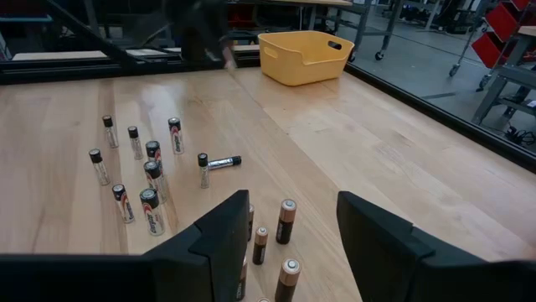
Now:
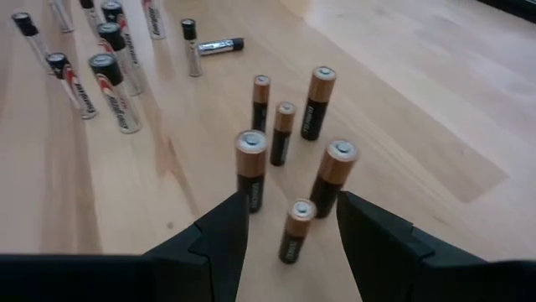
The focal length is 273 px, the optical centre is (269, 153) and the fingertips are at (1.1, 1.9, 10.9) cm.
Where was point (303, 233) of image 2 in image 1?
out of view
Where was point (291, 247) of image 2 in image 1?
out of view
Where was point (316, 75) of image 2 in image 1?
[283, 206]
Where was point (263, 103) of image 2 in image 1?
[250, 221]
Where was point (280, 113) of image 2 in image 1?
[258, 234]
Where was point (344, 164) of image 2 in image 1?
[293, 275]
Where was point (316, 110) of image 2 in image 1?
[284, 226]
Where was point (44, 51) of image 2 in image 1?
[103, 171]
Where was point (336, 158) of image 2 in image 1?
[287, 272]
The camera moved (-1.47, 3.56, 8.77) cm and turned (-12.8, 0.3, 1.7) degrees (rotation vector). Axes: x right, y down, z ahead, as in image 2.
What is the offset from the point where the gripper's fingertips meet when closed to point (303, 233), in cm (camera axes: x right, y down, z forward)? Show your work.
Same point in image 1: out of view, so can't triangulate
Estimated depth: about 10.8 cm
Right of the camera = (x - centre x) * depth / focal length = (303 - 269) * 10.8 / 273 = 1.3 cm
Down from the camera = (y - centre y) * depth / focal length = (233 - 153) * 10.8 / 273 = 3.2 cm
From the fingertips = (right, down, depth) - fingertips = (1.3, 3.2, 10.8) - (1.1, 1.9, 10.9) = (0.2, 1.3, -0.1) cm
Is that point where the fingertips would close? maybe
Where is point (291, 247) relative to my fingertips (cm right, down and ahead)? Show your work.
Same point in image 1: out of view, so can't triangulate
Estimated depth: about 11.7 cm
Right of the camera = (x - centre x) * depth / focal length = (291 - 269) * 11.7 / 273 = 0.9 cm
Down from the camera = (y - centre y) * depth / focal length = (247 - 153) * 11.7 / 273 = 4.0 cm
From the fingertips = (right, down, depth) - fingertips = (0.9, 4.0, 11.7) - (1.1, 1.9, 10.9) = (-0.2, 2.1, 0.8) cm
Is that point where the fingertips would close? no
